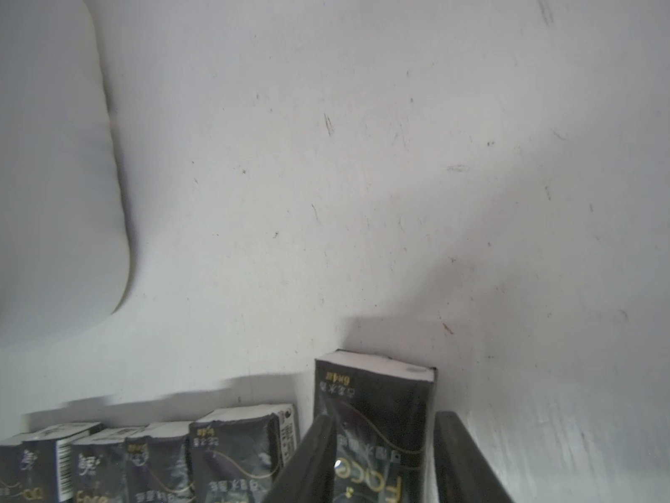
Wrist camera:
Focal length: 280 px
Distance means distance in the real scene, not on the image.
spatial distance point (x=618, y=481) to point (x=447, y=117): 138 mm
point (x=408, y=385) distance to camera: 96 mm
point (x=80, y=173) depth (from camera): 160 mm
